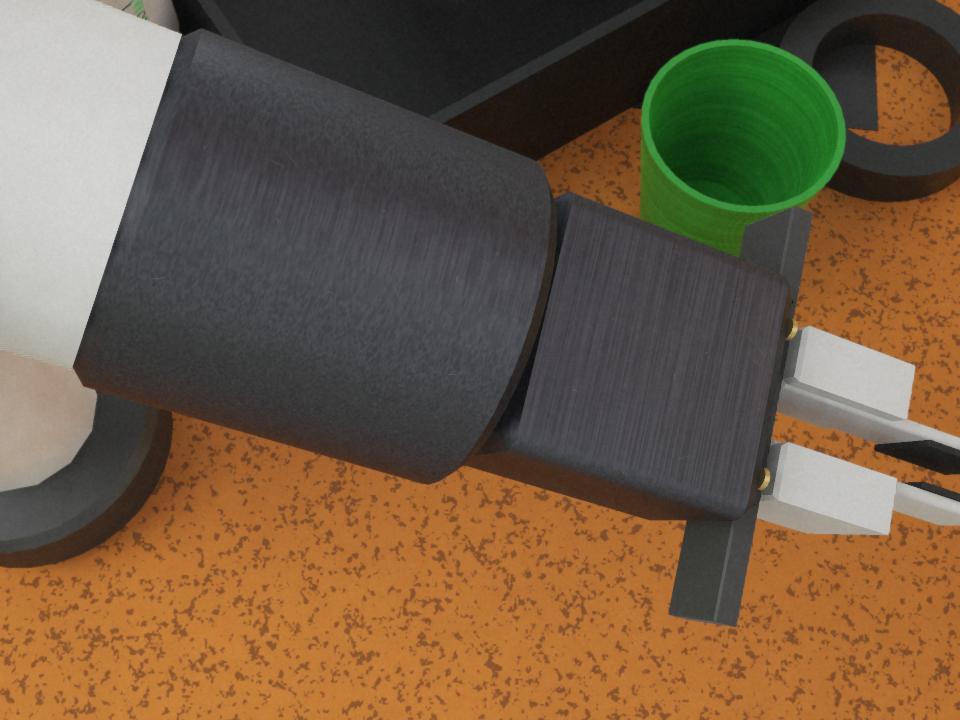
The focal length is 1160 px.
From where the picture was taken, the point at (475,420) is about 22 cm away.
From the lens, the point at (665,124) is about 51 cm away.
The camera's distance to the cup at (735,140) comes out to 53 cm.
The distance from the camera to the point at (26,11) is 19 cm.
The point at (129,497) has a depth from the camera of 47 cm.
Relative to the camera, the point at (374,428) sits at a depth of 22 cm.
